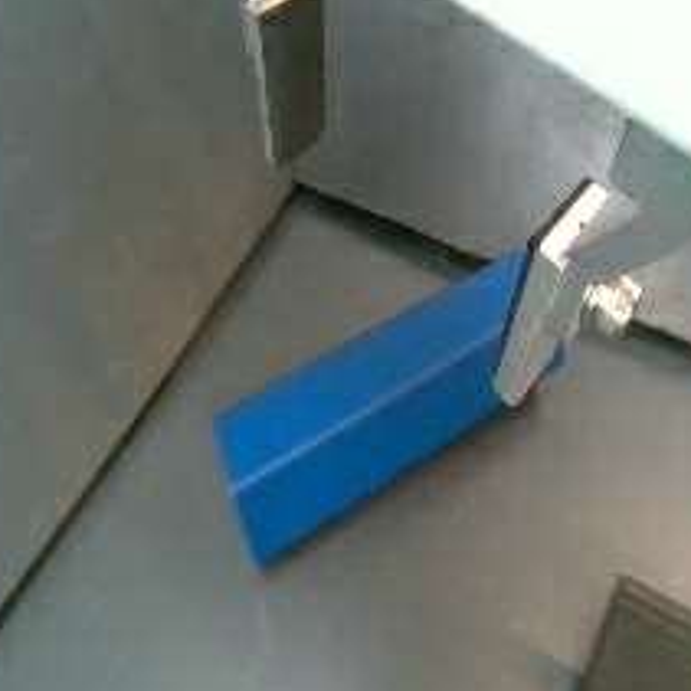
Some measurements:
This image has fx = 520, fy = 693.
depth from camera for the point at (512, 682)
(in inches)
7.4 in.

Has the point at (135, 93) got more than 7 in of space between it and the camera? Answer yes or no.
Yes.

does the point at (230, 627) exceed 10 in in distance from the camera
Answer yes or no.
No.

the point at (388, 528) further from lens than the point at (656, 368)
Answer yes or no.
No.

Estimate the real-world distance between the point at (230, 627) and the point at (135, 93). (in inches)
7.7 in.

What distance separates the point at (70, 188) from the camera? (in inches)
9.2 in.

